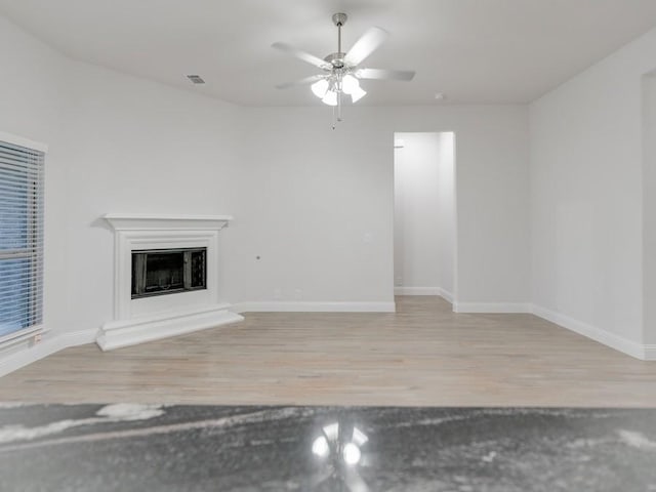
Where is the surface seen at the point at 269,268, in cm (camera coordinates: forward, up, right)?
(568, -32, -86)

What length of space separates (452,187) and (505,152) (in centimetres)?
99

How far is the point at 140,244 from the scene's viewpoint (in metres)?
4.43

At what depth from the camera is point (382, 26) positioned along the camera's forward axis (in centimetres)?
341

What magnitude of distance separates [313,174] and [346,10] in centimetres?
271

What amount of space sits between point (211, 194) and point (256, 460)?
497 cm

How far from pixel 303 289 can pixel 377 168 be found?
2065 mm

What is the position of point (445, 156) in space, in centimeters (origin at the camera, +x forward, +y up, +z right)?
(679, 157, 205)

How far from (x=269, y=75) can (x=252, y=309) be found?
3127mm

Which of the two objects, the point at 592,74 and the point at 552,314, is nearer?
the point at 592,74

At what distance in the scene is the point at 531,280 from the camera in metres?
5.50

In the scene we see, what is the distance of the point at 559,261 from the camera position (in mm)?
4879

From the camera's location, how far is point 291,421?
712mm

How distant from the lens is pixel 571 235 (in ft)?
15.2

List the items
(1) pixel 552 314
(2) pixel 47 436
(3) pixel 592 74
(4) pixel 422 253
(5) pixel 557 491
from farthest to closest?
(4) pixel 422 253, (1) pixel 552 314, (3) pixel 592 74, (2) pixel 47 436, (5) pixel 557 491

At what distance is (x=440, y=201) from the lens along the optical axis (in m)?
7.12

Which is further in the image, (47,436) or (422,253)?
(422,253)

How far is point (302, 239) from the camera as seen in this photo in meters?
5.69

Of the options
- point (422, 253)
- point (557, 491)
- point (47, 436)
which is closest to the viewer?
point (557, 491)

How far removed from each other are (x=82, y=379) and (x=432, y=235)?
19.1 ft

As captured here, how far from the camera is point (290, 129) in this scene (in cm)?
566

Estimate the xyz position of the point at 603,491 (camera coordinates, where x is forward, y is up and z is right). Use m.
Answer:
(0.49, -0.31, 0.35)

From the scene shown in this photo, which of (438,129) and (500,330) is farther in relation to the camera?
(438,129)
